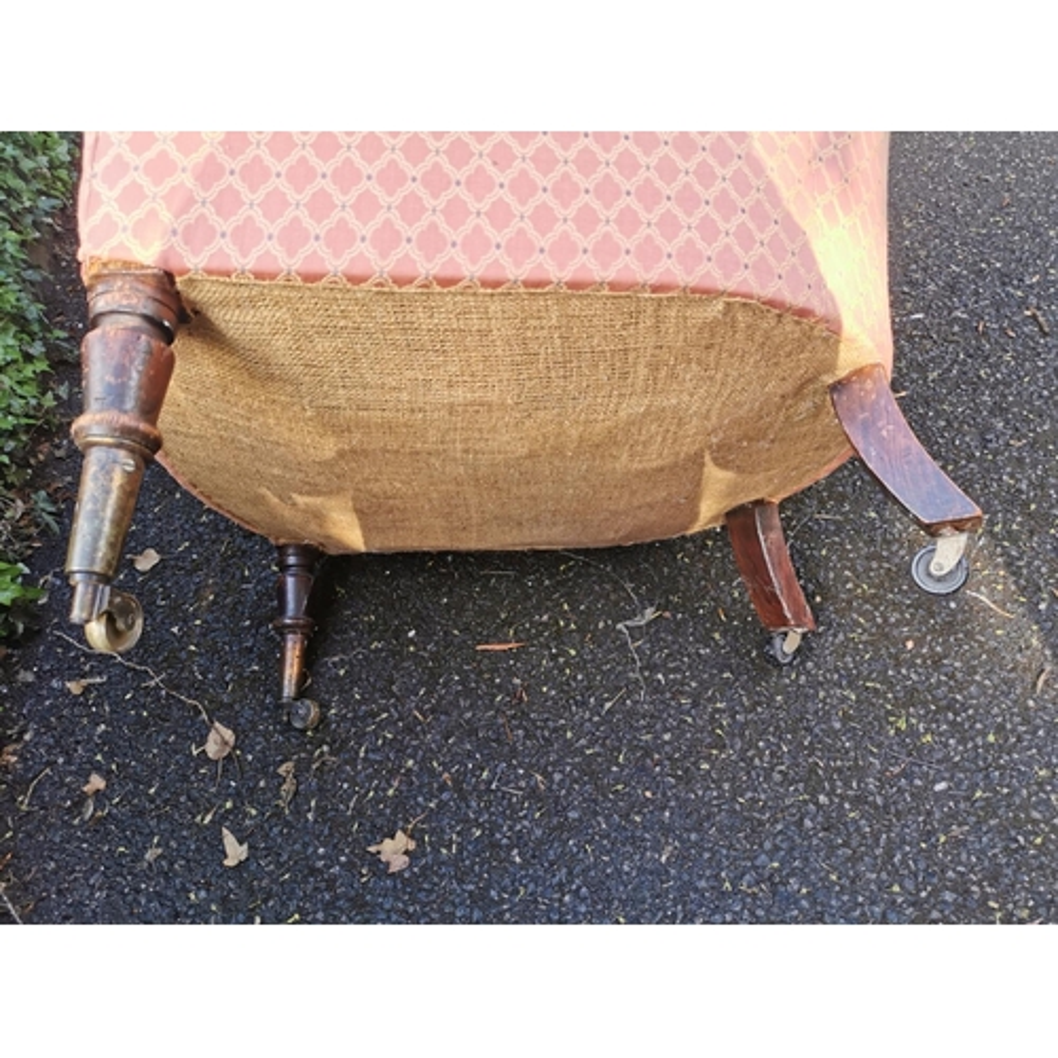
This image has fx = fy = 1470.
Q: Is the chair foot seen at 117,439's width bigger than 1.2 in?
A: yep
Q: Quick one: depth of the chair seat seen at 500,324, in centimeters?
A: 99.3 cm
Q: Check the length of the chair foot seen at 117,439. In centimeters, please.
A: 23.3 cm
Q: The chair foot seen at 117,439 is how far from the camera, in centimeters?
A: 89.6 cm
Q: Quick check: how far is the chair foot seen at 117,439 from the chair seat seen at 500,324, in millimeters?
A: 265 mm
